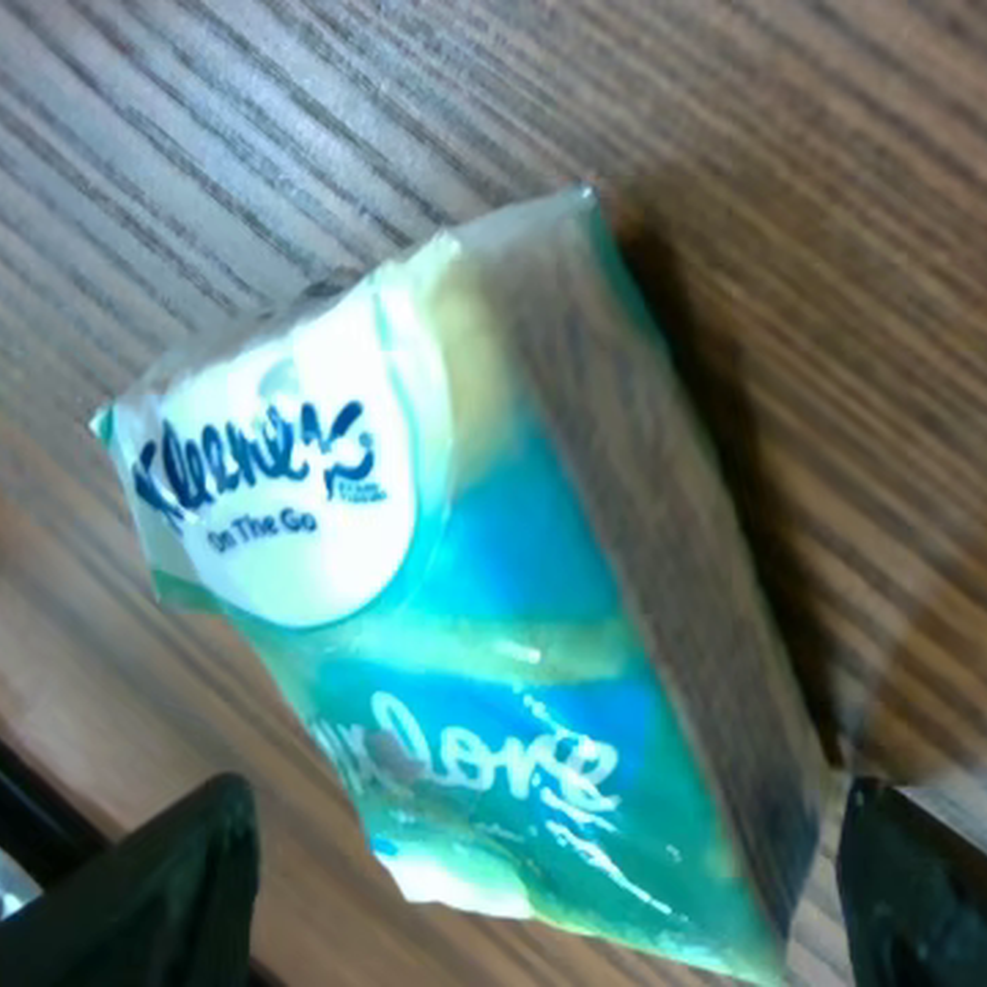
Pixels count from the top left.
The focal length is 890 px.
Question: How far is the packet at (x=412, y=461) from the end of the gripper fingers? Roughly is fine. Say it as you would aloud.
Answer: Two inches

